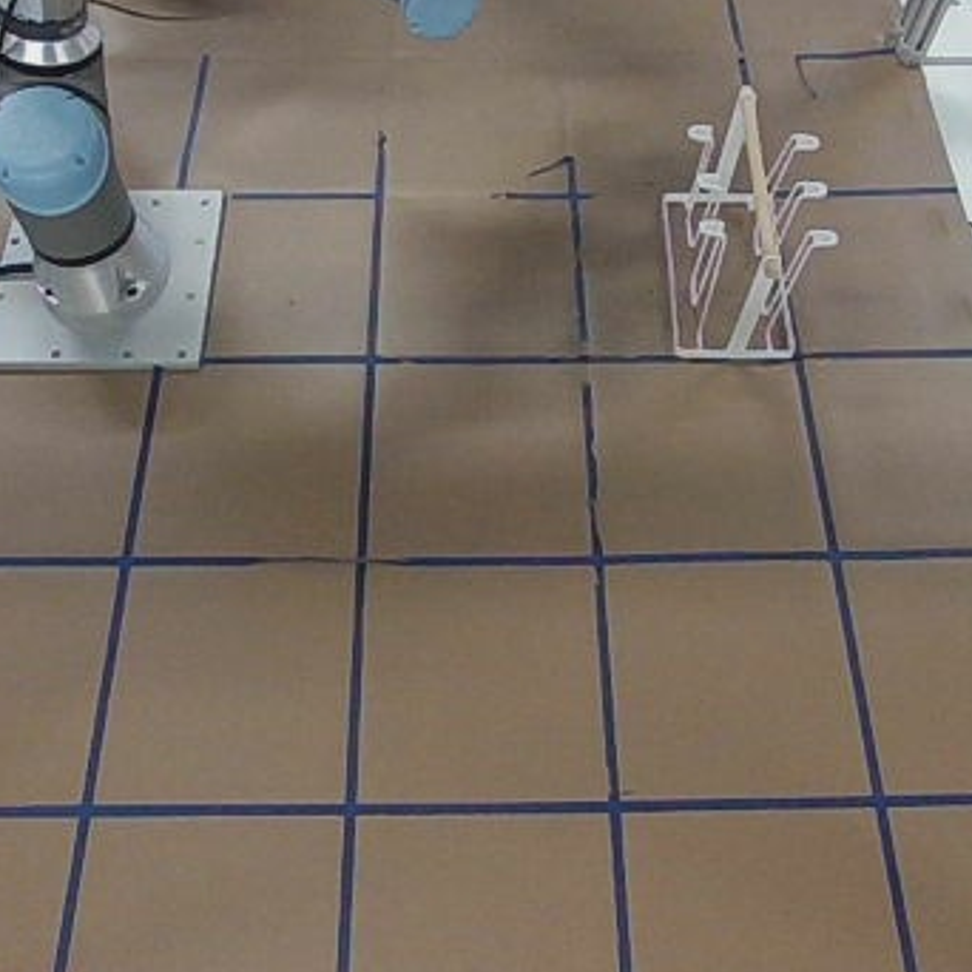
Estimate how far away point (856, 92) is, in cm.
137.7
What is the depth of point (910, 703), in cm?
98.3
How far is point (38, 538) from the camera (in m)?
1.076
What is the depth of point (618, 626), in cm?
102.5
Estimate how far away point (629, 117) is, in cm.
135.8
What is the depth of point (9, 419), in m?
1.148
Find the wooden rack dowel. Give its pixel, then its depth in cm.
(765, 240), 103.1 cm
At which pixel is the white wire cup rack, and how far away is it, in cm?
(734, 265), 123.2 cm
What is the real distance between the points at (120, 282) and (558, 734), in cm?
67.7
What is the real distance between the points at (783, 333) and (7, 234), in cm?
91.7
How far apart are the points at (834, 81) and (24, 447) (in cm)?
110.5
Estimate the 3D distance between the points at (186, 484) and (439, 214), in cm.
44.7
